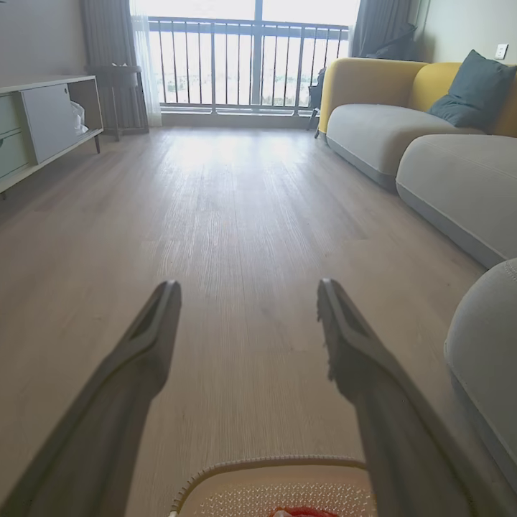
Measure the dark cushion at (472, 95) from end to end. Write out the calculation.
Actual span: about 37.7 cm
Edges: (457, 126), (490, 59)
Span in pixels = sqrt((490 - 457)^2 + (126 - 59)^2) = 75 px
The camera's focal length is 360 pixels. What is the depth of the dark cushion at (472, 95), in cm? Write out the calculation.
Distance = focal length * actual span / span in pixels = 360 * 37.7 / 75 = 181.0 cm
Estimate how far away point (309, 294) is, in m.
1.044
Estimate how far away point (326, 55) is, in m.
3.257
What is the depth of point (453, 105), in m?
1.826
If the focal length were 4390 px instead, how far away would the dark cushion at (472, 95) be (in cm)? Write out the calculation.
Distance = focal length * actual span / span in pixels = 4390 * 37.7 / 75 = 2206.7 cm
